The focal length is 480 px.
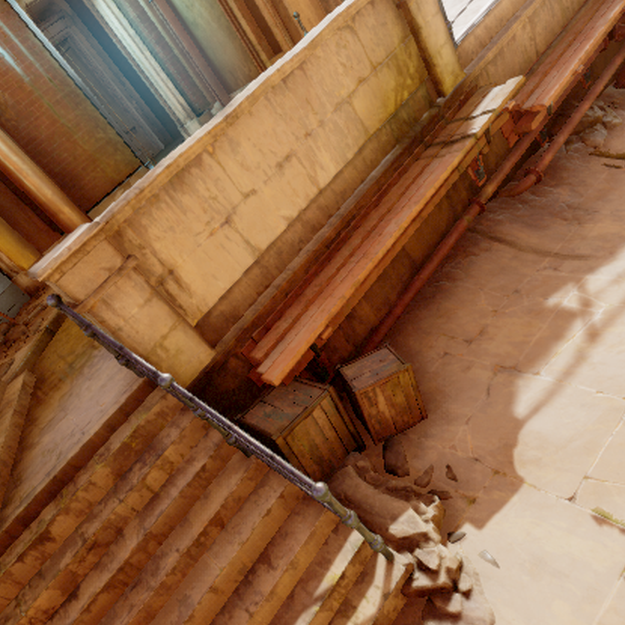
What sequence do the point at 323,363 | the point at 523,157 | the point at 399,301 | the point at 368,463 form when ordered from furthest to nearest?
the point at 523,157
the point at 399,301
the point at 323,363
the point at 368,463

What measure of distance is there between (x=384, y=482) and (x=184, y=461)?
168cm

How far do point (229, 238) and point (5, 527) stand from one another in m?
3.04

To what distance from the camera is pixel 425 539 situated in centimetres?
327

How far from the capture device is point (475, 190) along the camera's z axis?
671cm

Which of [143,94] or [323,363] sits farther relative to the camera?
[143,94]

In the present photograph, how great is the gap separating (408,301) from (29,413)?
4.52 metres

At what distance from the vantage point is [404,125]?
5945 mm

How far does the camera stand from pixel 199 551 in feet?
11.5

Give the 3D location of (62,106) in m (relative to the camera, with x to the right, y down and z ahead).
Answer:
(-4.93, -4.02, 10.44)

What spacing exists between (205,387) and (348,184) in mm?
2718

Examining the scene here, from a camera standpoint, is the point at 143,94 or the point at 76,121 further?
the point at 143,94

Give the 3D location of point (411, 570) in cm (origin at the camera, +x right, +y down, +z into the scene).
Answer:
(70, 181, 316)

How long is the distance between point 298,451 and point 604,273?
390 cm

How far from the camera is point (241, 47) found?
11042mm

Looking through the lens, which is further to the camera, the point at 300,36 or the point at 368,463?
the point at 300,36

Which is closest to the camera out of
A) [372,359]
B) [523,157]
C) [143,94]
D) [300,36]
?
[372,359]

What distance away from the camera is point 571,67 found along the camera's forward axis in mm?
6545

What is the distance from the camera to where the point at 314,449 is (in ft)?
13.8

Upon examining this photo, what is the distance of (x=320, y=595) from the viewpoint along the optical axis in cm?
314

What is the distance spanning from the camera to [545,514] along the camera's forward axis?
3.30m

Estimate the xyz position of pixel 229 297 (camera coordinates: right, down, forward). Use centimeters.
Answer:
(-78, -12, 475)

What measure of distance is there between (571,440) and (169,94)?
452 inches
